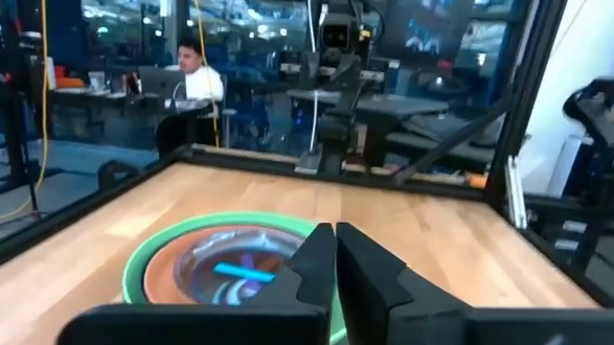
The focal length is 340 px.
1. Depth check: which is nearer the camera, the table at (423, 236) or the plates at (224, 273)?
plates
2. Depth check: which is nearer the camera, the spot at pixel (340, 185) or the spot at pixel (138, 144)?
spot at pixel (340, 185)
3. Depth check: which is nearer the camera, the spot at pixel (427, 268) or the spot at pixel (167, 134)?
spot at pixel (427, 268)
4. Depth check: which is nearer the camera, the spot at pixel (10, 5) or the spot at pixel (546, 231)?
spot at pixel (546, 231)
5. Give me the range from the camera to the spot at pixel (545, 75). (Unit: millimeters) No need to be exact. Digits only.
677
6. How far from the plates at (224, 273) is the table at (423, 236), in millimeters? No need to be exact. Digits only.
342
